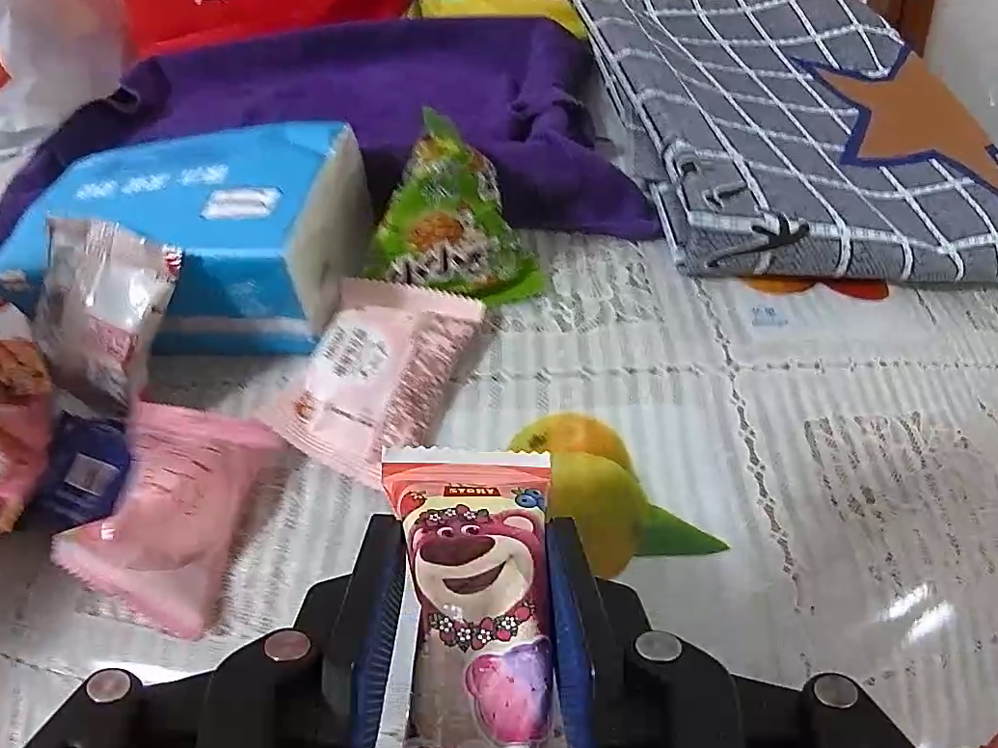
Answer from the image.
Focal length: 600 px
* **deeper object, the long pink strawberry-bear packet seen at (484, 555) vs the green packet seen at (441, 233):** The green packet.
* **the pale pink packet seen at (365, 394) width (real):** 1.8 inches.
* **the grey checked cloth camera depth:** 12.8 inches.
